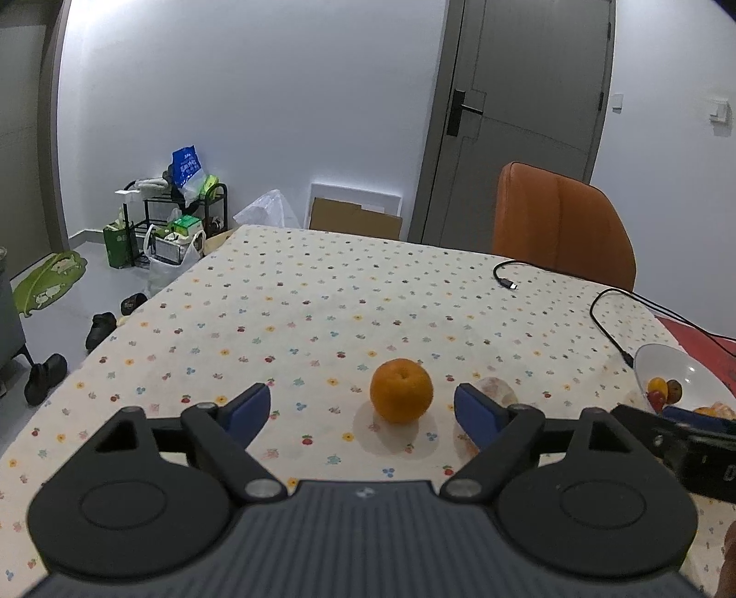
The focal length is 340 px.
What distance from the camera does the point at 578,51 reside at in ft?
3.53

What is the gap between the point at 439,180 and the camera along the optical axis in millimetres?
1542

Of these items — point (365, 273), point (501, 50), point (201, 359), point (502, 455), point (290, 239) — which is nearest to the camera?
point (502, 455)

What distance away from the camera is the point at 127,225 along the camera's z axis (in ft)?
5.26

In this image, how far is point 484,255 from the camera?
0.50 meters

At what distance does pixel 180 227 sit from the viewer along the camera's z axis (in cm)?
142.7

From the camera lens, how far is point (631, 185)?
106.7 cm

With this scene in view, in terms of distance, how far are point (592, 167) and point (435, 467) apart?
1.82 m

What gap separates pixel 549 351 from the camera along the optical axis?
1.014ft

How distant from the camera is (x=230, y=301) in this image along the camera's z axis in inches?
12.33

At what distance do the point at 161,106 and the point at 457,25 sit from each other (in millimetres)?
1619

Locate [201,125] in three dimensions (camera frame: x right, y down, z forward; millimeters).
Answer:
(-877, -978, 1496)

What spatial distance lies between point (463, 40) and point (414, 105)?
426 mm

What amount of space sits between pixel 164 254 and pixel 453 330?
1552 mm

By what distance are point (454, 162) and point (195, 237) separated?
1.27m

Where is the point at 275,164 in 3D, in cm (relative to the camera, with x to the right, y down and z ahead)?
(-45.0, -72.1, 158.4)

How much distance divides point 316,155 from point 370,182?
297mm

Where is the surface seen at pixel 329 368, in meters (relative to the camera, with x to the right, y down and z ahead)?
(-0.027, 0.046, 0.257)

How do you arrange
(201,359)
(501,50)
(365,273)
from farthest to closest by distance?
(501,50), (365,273), (201,359)

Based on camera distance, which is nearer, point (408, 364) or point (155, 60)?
point (408, 364)

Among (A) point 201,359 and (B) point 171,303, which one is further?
(B) point 171,303

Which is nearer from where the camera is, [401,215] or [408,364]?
[408,364]

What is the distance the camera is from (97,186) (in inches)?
67.13
